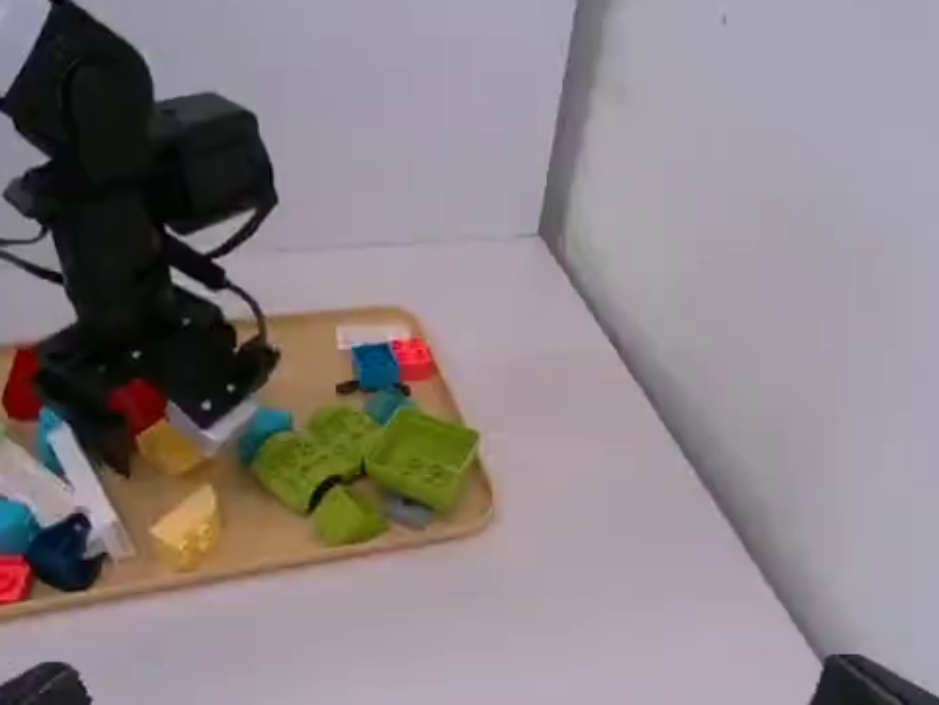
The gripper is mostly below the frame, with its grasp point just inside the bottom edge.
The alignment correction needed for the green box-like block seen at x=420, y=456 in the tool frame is 2cm to the left and 19cm down.
